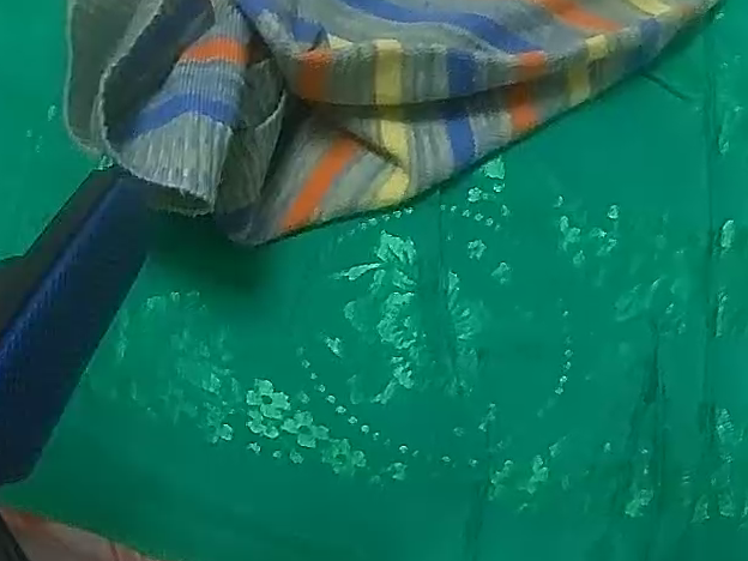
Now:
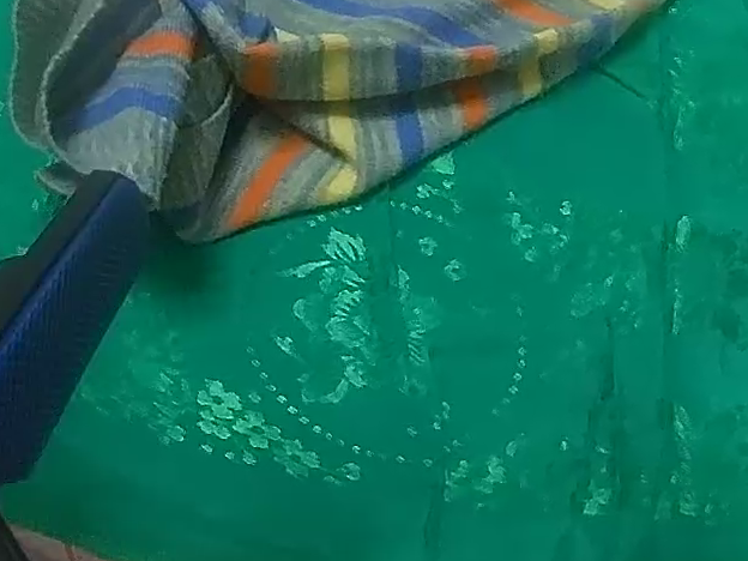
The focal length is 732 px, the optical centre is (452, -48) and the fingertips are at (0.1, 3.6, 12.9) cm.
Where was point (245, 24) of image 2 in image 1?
[297, 30]
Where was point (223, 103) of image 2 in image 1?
[276, 108]
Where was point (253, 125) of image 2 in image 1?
[305, 129]
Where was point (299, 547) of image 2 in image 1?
[341, 545]
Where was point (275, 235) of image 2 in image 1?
[326, 238]
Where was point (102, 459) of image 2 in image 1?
[144, 458]
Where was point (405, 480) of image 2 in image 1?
[448, 480]
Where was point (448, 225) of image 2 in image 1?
[498, 229]
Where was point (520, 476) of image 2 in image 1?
[563, 477]
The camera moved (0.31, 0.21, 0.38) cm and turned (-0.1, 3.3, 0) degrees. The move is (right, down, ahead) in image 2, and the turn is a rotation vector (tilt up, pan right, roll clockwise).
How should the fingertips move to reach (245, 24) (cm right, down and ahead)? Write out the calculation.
In image 1: (297, 30)
Lens distortion: small
Corrected for the turn = (297, 30) rotated by (0.1, -3.3, 0) degrees = (252, 30)
Disparity in x = 252 − 245 = 7 px, too small to triangulate
Estimated depth ≈ 27.2 cm
Right of the camera ≈ -8.0 cm
Down from the camera ≈ 2.8 cm
Offset = (right, down, depth) − fingertips = (-8.0, 2.8, 27.2) − (0.1, 3.6, 12.9) = (-8.1, -0.8, 14.3) cm
Would closing now pinch that exact spot? no
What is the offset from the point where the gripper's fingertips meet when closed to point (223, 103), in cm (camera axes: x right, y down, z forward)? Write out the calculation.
In image 1: (276, 108)
Lens distortion: small
Corrected for the turn = (276, 108) rotated by (0.1, -3.3, 0) degrees = (231, 109)
Disparity in x = 231 − 223 = 8 px, too small to triangulate
Estimated depth ≈ 23.9 cm
Right of the camera ≈ -7.9 cm
Down from the camera ≈ 5.2 cm
Offset = (right, down, depth) − fingertips = (-7.9, 5.2, 23.9) − (0.1, 3.6, 12.9) = (-8.0, 1.6, 11.0) cm
Would closing now pinch that exact spot? no
